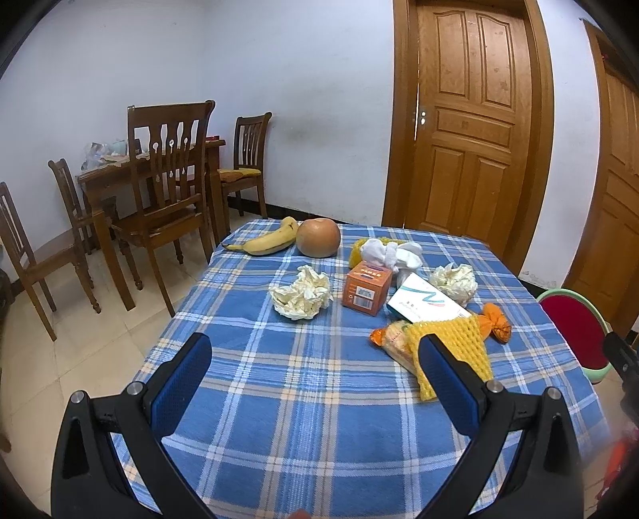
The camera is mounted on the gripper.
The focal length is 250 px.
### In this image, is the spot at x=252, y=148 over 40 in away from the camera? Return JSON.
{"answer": true}

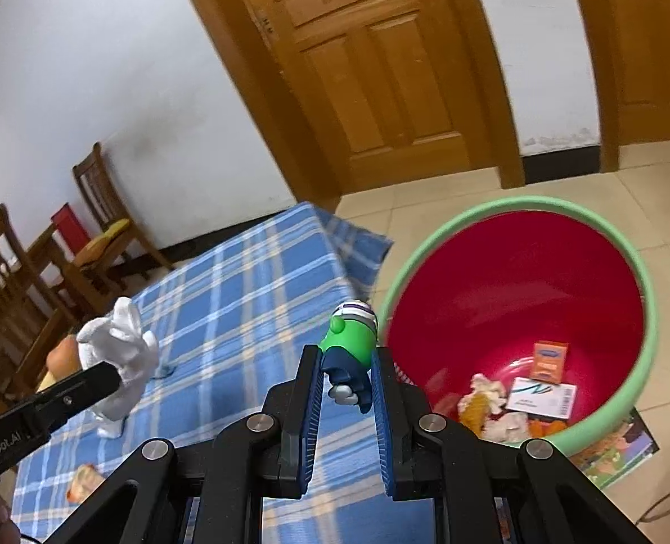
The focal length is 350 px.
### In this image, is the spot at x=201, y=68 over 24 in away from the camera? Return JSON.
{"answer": true}

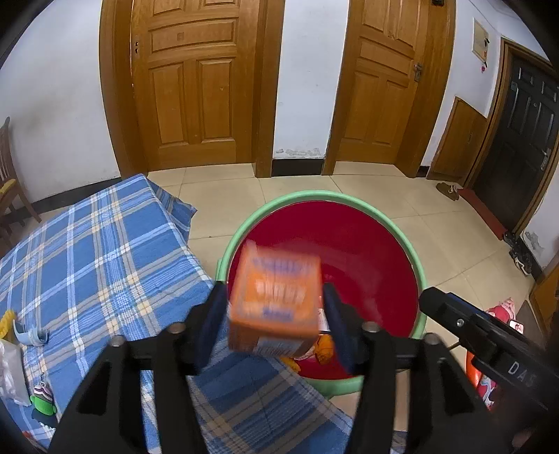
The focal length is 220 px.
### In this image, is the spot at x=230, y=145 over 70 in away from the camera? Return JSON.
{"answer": false}

